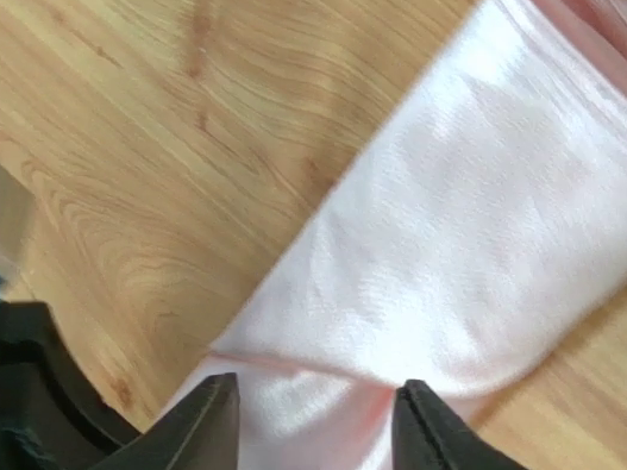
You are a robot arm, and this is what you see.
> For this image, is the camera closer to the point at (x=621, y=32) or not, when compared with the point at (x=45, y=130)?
Yes
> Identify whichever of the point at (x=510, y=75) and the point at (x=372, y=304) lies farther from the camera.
The point at (x=372, y=304)
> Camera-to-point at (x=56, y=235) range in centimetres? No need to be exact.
39cm
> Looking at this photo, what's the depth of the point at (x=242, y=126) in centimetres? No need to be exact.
30cm
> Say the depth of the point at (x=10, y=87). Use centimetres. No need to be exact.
41cm
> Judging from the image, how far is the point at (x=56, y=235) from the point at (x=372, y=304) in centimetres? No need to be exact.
22cm
